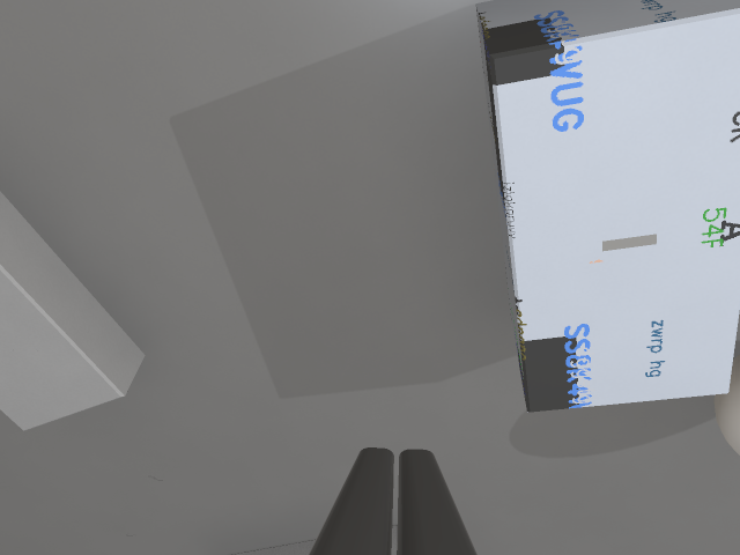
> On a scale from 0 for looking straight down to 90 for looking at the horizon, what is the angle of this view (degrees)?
36 deg
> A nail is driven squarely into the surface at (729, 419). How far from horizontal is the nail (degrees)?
13 deg
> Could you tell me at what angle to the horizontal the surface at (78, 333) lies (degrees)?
90 deg
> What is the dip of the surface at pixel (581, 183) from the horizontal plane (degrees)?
0 deg
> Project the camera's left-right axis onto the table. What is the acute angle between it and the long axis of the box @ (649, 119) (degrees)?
78 deg
